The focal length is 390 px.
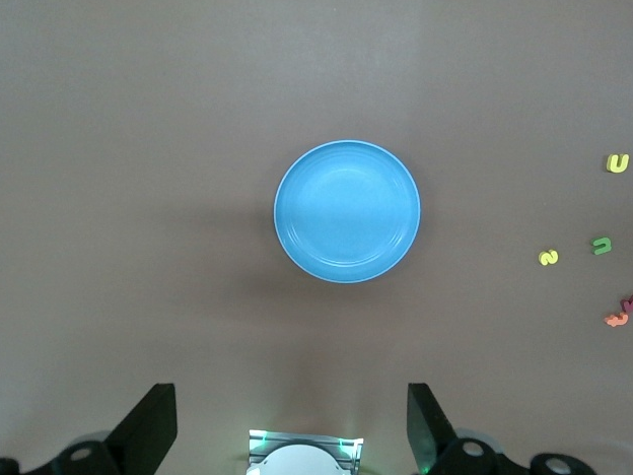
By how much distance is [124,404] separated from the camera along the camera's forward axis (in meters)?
0.65

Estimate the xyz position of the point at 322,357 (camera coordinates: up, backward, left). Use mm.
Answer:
(-190, -619, -9)

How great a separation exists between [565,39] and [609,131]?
0.450 ft

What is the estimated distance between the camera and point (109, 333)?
607mm

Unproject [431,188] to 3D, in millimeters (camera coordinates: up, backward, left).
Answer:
(68, -544, -159)

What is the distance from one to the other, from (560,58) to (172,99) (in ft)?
1.64

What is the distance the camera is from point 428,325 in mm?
603

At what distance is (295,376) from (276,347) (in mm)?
60

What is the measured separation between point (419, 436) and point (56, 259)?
60.8 centimetres

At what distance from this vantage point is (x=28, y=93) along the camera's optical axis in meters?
0.51

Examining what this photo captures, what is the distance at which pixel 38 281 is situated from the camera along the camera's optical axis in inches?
22.93

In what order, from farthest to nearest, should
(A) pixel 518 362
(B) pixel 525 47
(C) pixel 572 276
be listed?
1. (A) pixel 518 362
2. (C) pixel 572 276
3. (B) pixel 525 47

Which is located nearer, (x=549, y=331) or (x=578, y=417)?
(x=549, y=331)

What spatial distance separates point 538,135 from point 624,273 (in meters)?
0.26

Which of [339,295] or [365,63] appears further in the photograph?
[339,295]

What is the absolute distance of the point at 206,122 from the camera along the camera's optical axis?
520mm

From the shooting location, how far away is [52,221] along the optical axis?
1.826ft

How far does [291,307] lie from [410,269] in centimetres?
18.6

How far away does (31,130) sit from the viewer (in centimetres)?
52.2

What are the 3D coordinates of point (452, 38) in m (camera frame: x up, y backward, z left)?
(0.249, -0.491, -0.171)

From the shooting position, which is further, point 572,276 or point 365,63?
point 572,276

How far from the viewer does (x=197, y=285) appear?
1.918 feet

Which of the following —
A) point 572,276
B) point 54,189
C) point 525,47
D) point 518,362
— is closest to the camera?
point 525,47
